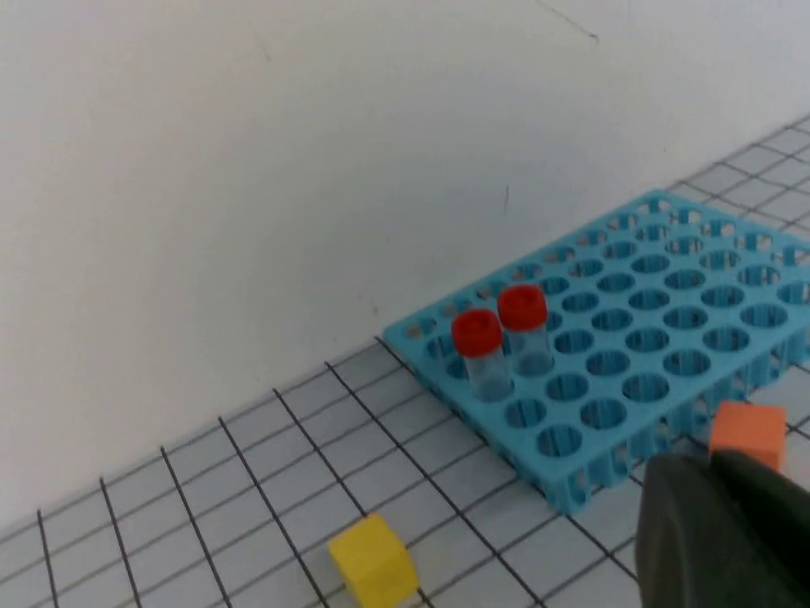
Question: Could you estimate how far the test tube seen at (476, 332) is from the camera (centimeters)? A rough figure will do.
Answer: 45 cm, roughly.

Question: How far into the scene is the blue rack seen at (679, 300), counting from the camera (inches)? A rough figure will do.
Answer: It's roughly 20 in from the lens.

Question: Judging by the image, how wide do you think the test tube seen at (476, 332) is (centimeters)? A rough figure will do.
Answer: Looks like 2 cm.

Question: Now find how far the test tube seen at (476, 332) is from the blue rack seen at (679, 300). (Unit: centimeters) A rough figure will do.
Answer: About 15 cm.

